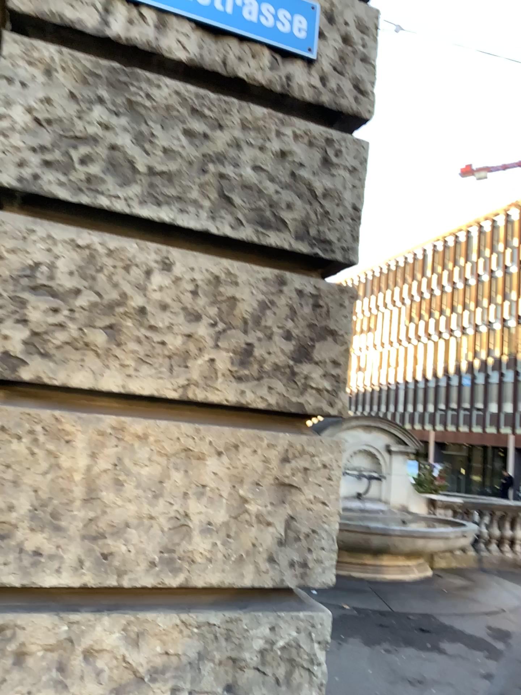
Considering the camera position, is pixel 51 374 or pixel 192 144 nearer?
pixel 51 374

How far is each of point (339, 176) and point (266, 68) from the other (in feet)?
1.37

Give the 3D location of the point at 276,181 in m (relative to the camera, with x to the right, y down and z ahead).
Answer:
(0.06, -0.51, 1.85)

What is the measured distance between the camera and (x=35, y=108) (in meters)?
1.61

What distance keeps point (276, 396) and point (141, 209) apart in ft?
2.24

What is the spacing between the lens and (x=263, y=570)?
5.51 feet

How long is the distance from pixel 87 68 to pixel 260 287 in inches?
32.0

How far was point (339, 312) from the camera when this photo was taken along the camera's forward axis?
1867 millimetres

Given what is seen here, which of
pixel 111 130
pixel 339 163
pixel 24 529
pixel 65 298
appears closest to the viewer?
pixel 24 529

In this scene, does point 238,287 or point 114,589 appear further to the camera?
point 238,287

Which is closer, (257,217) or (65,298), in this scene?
(65,298)

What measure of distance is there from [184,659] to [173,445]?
58cm

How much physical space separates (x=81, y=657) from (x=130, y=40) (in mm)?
1736

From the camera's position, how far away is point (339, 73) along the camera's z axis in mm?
1970

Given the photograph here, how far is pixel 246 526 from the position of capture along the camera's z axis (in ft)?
5.51

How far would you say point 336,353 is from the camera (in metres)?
1.86

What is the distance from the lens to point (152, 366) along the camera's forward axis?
5.38ft

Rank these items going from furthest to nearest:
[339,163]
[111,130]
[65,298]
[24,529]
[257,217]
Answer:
[339,163]
[257,217]
[111,130]
[65,298]
[24,529]

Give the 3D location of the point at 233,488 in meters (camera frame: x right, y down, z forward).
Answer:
(-0.08, 0.43, 1.68)

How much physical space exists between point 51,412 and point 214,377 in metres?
0.46

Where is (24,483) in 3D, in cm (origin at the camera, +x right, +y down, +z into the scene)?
(-60, 37, 149)

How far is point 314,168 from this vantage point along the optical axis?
1919 millimetres

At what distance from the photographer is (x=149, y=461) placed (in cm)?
160
